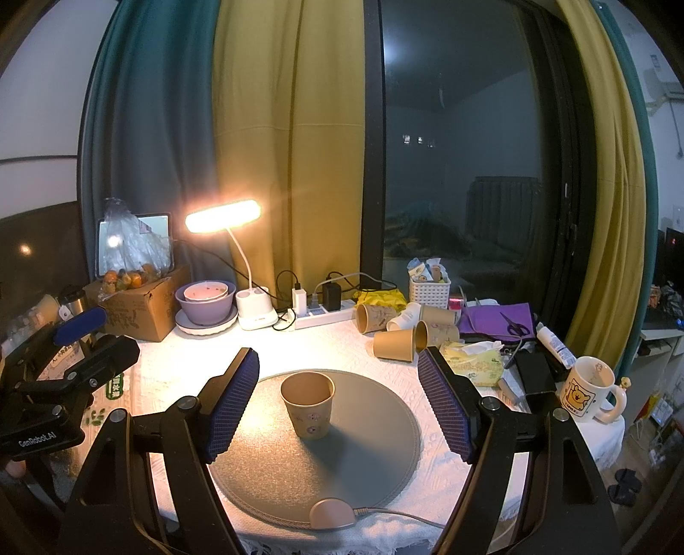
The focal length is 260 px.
Query: Estimate how far from the lens the point at (259,435) is.
Result: 12.9 inches
Query: From the camera, how far is the point at (271,185)?
Result: 22.8 inches
Query: Which object lies further away from the lens, the point at (444,309) or the point at (226,386)?
Result: The point at (444,309)
Query: What's the 3D distance the point at (226,386) to the point at (259,435)?
Result: 12.6 inches
